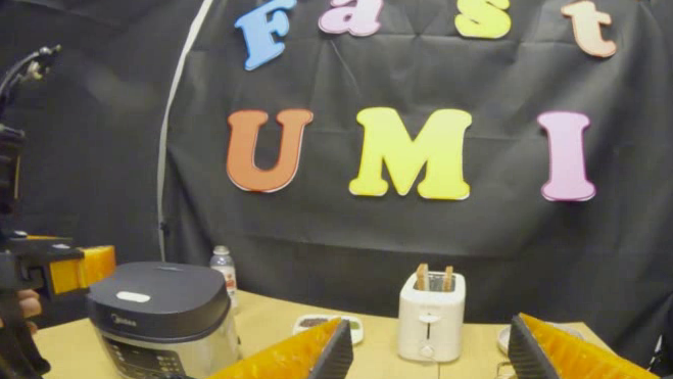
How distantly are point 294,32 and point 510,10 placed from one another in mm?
773

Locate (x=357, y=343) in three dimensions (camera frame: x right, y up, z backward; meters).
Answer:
(0.027, -0.377, -0.640)

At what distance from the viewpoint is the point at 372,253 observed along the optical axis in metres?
0.941

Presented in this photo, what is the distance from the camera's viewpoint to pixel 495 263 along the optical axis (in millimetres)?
817

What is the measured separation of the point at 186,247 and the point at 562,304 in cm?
120.5

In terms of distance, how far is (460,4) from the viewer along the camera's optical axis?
3.098 ft

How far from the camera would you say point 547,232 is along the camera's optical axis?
0.767 meters

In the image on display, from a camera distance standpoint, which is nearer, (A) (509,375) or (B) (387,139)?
(A) (509,375)

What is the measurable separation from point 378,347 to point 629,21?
1.472 m

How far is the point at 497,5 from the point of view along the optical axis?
0.895 meters

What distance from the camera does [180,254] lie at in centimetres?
101.8

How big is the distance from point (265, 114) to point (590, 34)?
1.168m

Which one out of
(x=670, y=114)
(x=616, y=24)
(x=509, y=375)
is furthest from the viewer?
(x=616, y=24)

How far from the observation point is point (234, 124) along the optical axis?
3.414 feet

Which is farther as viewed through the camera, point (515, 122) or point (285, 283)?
point (285, 283)

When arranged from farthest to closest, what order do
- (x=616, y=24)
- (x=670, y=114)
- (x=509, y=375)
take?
(x=616, y=24), (x=670, y=114), (x=509, y=375)

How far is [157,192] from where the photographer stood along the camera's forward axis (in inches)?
39.72

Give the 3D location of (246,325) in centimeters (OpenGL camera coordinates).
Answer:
(-23.2, -35.3, -69.8)

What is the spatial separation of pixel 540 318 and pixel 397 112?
2.756 ft

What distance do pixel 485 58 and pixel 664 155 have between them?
69.5cm

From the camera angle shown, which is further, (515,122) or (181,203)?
(181,203)

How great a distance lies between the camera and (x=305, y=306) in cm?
86.3

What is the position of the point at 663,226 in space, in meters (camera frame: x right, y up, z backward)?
(0.955, -0.126, -0.603)
